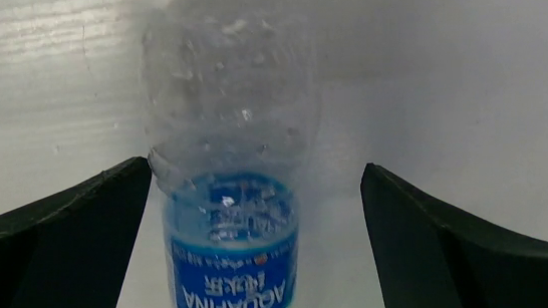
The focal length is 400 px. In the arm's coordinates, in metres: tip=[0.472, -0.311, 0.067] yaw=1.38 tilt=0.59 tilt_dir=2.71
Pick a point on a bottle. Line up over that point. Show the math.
Bottle: pixel (235, 250)
Where the gripper would land: (245, 136)
Error right in the picture ≈ -0.008 m
Error up in the picture ≈ -0.025 m
Picture right, in the arm's axes = (cos(yaw), sin(yaw)) = (cos(1.38), sin(1.38)) = (0.190, 0.982)
Picture up, in the arm's axes = (-sin(yaw), cos(yaw)) = (-0.982, 0.190)
Move = error right × picture right + error up × picture up = -0.008 × (0.190, 0.982) + (-0.025) × (-0.982, 0.190) = (0.023, -0.013) m
Target = tip + move = (0.472, -0.311) + (0.023, -0.013) = (0.495, -0.324) m
Length of the move = √(0.023² + (-0.013)²) = 0.026 m
Lined up to begin with (within 0.02 m)? 0.026 ≥ 0.02, so no
